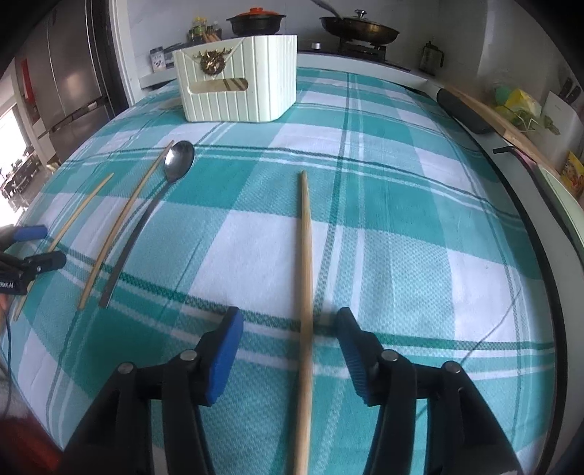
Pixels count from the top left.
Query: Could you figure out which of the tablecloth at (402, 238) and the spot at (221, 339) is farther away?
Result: The tablecloth at (402, 238), it's more distant.
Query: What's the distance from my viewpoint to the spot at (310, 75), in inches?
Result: 18.4 in from the camera.
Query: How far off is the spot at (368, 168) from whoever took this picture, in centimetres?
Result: It's roughly 20.6 cm from the lens.
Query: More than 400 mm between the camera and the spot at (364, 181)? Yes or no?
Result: No
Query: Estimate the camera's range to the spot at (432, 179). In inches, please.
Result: About 8.0 in.
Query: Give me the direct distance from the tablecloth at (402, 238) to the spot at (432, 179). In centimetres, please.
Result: Estimated: 11.3 cm.
